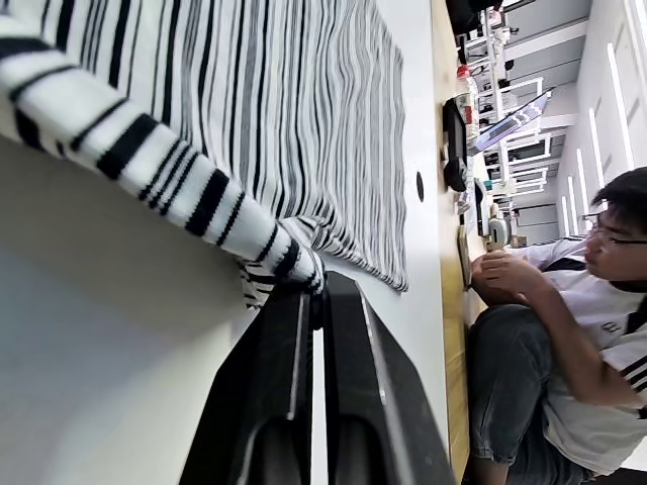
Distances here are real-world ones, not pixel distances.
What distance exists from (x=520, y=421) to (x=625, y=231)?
492mm

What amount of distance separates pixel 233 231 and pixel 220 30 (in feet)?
0.438

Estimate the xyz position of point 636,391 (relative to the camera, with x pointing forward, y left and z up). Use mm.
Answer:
(672, -705, -292)

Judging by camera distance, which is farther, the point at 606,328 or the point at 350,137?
the point at 606,328

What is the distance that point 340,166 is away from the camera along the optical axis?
249 mm

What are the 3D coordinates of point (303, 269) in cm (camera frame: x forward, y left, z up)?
(7.8, 0.5, -0.2)

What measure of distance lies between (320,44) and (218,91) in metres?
0.131

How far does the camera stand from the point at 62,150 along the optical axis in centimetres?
6.9

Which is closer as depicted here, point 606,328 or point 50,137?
point 50,137

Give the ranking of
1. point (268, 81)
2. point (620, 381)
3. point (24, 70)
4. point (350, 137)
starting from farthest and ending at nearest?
point (620, 381) > point (350, 137) > point (268, 81) > point (24, 70)

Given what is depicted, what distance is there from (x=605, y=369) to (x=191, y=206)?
0.970 meters

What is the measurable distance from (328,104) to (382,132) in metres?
0.128

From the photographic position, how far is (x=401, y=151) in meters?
0.402

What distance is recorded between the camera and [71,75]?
69 millimetres

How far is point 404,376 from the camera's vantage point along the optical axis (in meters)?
0.061

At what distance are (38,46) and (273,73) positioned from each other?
137 mm

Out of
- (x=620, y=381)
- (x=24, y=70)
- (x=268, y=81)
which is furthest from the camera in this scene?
(x=620, y=381)

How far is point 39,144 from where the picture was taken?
0.070m

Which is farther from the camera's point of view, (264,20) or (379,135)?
(379,135)

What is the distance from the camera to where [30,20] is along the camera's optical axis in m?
0.087

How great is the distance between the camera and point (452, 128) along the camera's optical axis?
71.0 centimetres

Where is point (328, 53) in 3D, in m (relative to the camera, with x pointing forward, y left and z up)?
(0.244, -0.005, 0.165)

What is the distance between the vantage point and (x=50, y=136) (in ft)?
0.221
